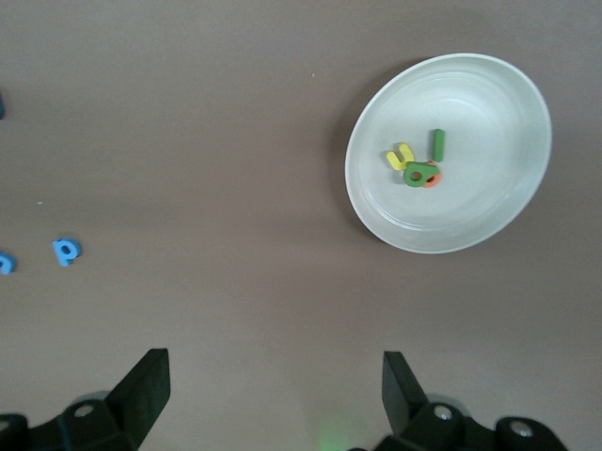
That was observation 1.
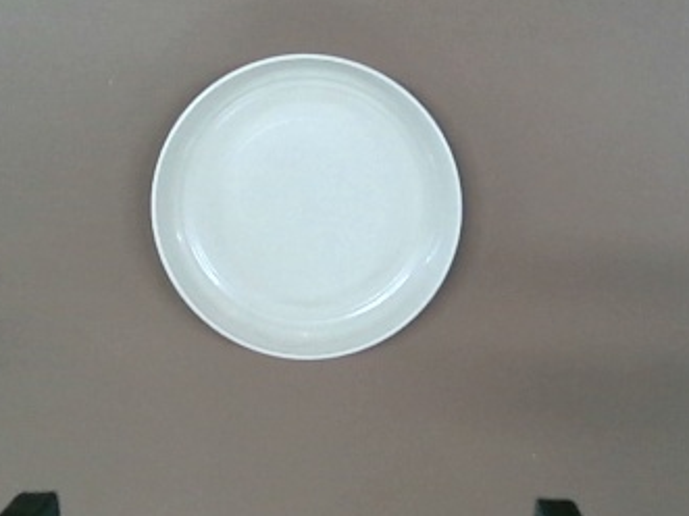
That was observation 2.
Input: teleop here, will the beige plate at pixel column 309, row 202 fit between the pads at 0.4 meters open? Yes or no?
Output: Yes.
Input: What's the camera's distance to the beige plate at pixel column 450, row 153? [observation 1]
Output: 0.370 meters or so.
